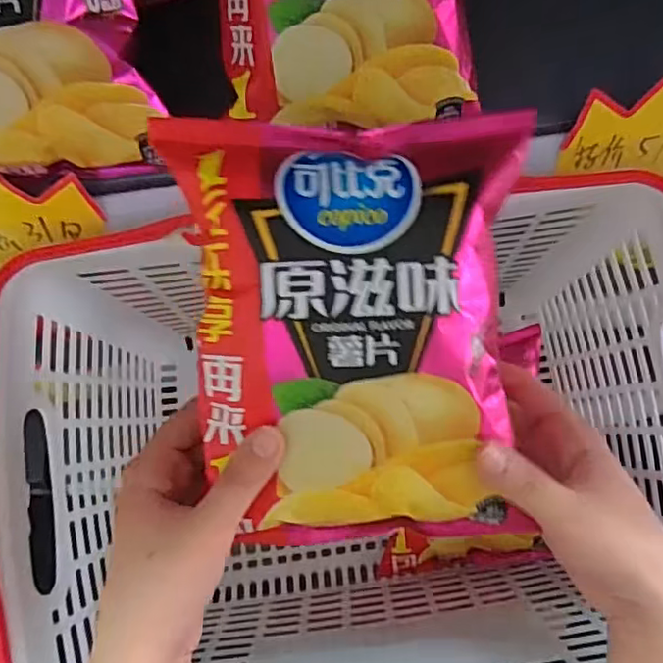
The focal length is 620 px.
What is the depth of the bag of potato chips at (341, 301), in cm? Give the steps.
Opposite edges: (341, 130), (341, 540)
Real size ≈ 17.6 cm
Size in pixels = 540 − 130 = 410 px
Distance from the camera = focal length × real size / size in pixels = 620 × 17.6 / 410 = 26.6 cm
